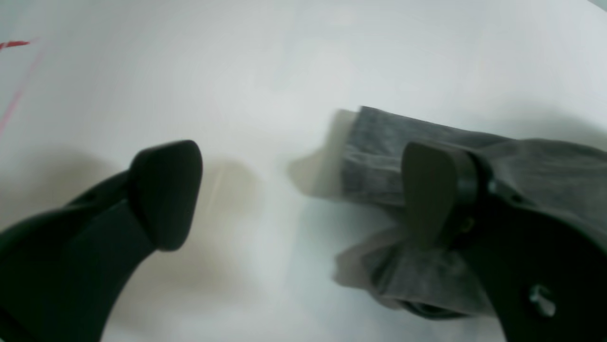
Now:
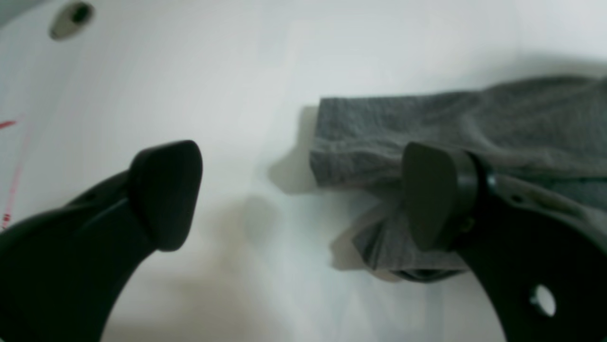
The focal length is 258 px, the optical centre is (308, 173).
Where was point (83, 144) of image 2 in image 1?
[97, 88]
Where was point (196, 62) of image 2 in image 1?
[236, 35]
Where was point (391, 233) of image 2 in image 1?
[406, 261]
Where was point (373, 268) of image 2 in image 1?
[381, 292]
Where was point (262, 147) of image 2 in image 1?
[287, 140]
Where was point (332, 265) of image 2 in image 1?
[334, 278]
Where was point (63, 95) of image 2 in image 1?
[86, 29]
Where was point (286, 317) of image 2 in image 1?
[279, 320]
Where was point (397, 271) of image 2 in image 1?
[402, 301]
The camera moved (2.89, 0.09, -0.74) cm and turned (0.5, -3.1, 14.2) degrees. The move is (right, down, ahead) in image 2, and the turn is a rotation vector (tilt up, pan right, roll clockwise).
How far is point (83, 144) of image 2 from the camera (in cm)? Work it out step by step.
Match in image 1: (97, 88)
Lens distortion: small
With the camera's turn undone = (97, 88) rotated by (-0.5, 3.1, -14.2) degrees = (106, 144)
Shift in x = 106 - 83 = 23 px
Pixels from centre = 106 - 308 = -202 px
Depth = (focal length * move right - pixels from centre * move ahead) / shift = (258 * 2.89 - (-202) * (-0.74)) / 23 = (745.62 - 149.48) / 23 = 596.14 / 23 = 25.9 cm
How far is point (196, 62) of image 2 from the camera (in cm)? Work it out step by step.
Match in image 1: (236, 35)
Lens distortion: small
With the camera's turn undone = (236, 35) rotated by (-0.5, 3.1, -14.2) degrees = (220, 60)
Shift in x = 220 - 196 = 24 px
Pixels from centre = 220 - 308 = -88 px
Depth = (focal length * move right - pixels from centre * move ahead) / shift = (258 * 2.89 - (-88) * (-0.74)) / 24 = (745.62 - 65.12) / 24 = 680.5 / 24 = 28.4 cm
